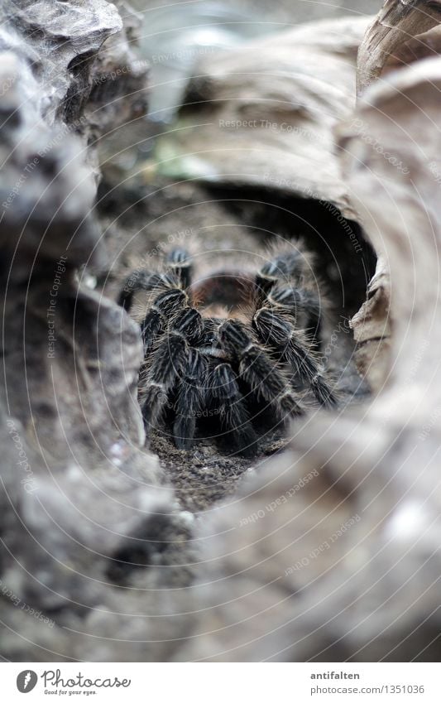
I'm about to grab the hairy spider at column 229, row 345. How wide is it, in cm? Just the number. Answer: 9.0
